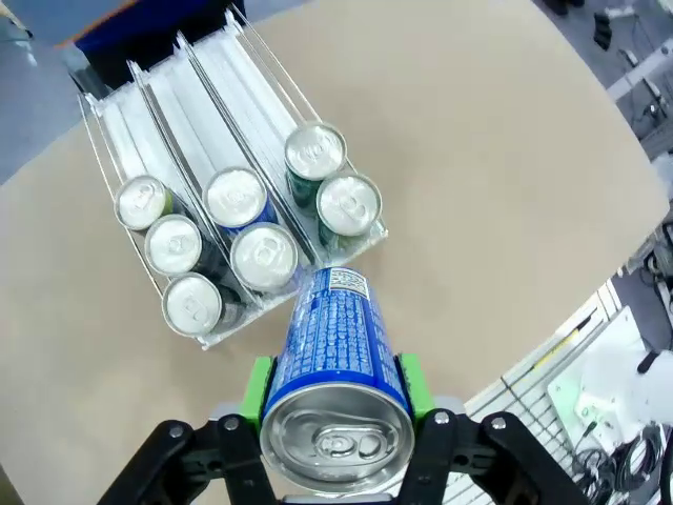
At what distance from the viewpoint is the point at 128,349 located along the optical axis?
0.399 metres

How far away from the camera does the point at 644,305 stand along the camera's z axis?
1407 millimetres

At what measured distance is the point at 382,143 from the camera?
1.498 feet

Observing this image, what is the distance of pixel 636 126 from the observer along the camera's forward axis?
1.588 metres

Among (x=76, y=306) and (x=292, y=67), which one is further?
(x=292, y=67)

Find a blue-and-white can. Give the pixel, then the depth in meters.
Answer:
(335, 363), 0.123 meters

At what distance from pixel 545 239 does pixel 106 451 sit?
0.641 m

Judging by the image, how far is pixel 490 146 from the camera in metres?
0.468

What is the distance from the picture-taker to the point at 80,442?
0.374 metres

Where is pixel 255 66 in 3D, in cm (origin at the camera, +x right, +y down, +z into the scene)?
(-11.2, -25.3, 45.9)

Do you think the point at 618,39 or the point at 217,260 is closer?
the point at 217,260

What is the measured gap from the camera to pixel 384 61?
0.477m

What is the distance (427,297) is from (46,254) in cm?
50.3

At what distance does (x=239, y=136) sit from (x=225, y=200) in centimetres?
19.0

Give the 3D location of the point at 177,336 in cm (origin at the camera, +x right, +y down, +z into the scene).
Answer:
(-18.7, 9.4, 40.7)

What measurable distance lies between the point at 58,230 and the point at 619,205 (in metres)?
0.822

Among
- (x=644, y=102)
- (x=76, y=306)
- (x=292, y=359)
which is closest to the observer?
(x=292, y=359)

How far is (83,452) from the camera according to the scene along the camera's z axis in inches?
14.66
